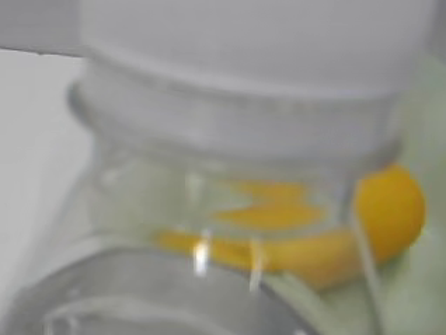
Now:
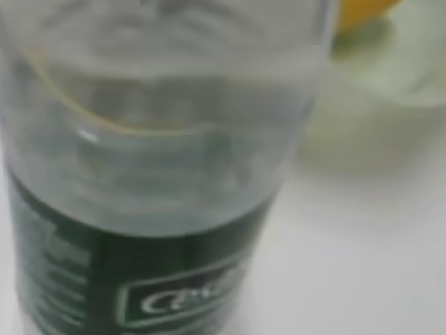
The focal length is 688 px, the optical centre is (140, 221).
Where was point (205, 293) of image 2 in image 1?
out of view
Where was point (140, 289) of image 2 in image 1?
out of view
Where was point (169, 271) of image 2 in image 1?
out of view
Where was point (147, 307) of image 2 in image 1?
out of view
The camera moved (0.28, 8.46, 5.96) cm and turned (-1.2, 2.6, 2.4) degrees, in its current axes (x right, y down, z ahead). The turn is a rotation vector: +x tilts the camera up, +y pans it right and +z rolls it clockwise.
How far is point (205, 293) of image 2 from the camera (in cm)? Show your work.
In image 1: out of view, so can't triangulate
Depth ≈ 14.3 cm
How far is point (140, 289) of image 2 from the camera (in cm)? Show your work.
In image 1: out of view, so can't triangulate
Depth ≈ 13.4 cm
